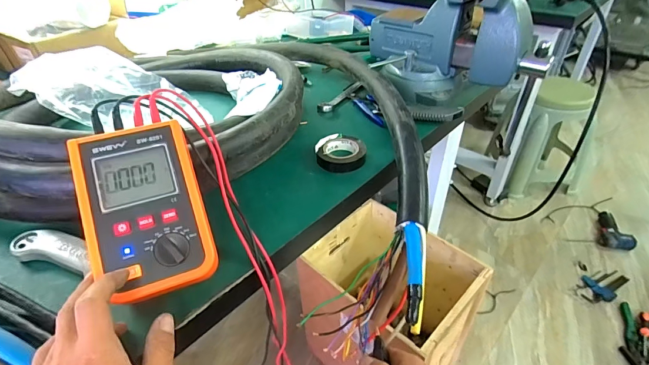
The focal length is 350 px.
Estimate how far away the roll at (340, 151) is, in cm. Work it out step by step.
Opposite edges: (315, 152), (366, 152)
Physical size ≈ 7.6 cm
Size in pixels = 366 - 315 = 51 px
Depth = focal length * physical size / size in pixels = 350 * 7.6 / 51 = 52.2 cm
